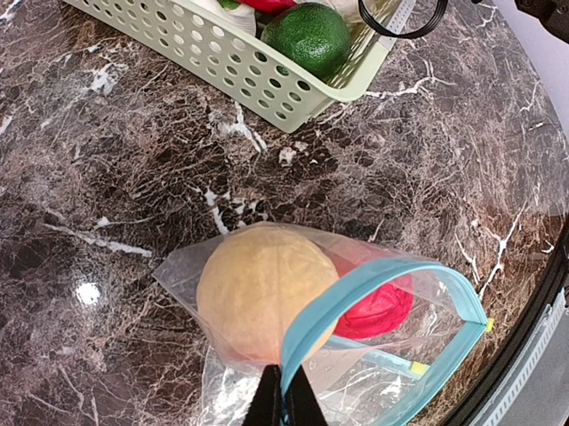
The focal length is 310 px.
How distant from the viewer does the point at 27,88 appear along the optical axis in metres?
0.174

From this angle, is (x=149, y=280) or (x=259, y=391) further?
(x=149, y=280)

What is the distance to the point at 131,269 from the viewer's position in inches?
7.47

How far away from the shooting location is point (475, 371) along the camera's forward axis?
0.272 m

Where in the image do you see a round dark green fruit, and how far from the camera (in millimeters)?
(308, 38), 177 millimeters

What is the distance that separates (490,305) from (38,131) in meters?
0.477

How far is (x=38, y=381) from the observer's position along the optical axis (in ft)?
0.511

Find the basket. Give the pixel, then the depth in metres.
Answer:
(222, 57), 0.173 metres

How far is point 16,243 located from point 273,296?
0.630ft

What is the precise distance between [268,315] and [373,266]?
5.1 centimetres

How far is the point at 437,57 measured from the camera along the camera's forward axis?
0.306 metres

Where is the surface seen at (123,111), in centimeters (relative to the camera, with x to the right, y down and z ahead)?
(-11.4, -7.6, 19.8)

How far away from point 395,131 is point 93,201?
261mm

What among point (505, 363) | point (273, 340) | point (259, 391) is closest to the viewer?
point (259, 391)

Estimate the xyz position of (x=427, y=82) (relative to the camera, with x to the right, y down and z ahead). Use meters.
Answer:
(0.168, -0.148, 0.291)

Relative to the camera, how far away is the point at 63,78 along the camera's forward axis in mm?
185

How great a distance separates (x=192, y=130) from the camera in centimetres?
21.2

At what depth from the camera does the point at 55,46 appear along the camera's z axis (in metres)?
0.183

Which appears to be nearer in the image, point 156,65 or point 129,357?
point 129,357
